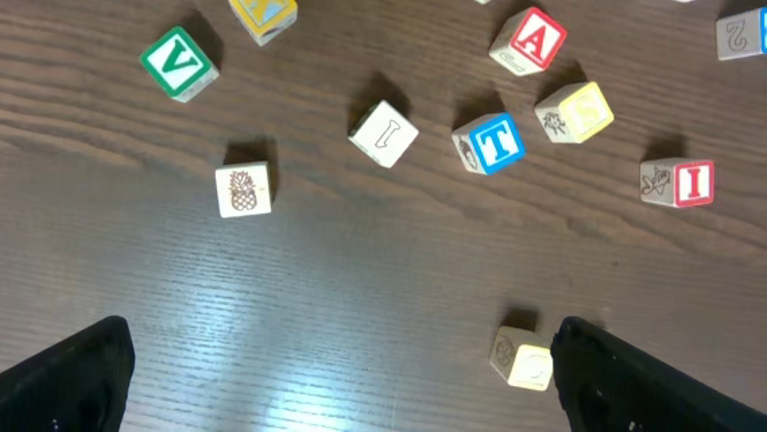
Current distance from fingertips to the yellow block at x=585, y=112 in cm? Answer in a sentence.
From the fingertips, the distance to the yellow block at x=585, y=112 comes to 25.9 cm.
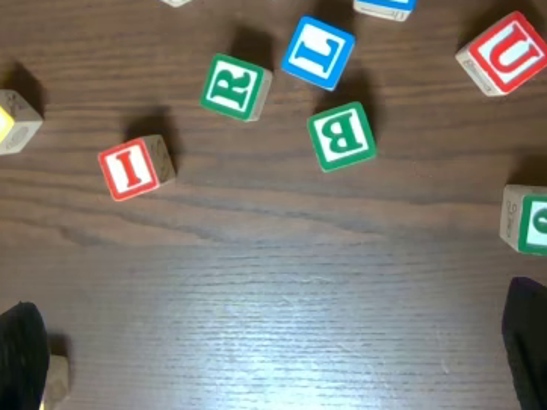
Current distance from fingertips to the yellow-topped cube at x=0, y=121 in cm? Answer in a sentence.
From the fingertips, the distance to the yellow-topped cube at x=0, y=121 comes to 25.5 cm.
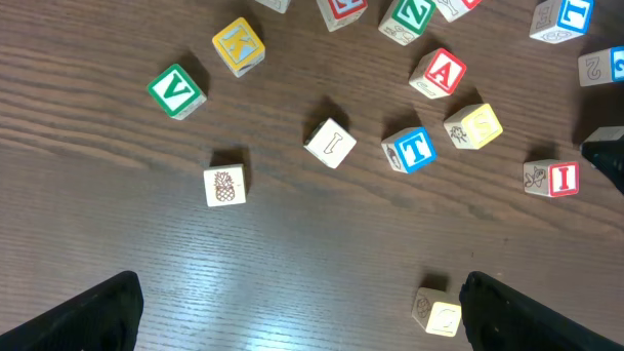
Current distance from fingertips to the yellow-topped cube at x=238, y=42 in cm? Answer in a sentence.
From the fingertips, the distance to the yellow-topped cube at x=238, y=42 comes to 21.3 cm.
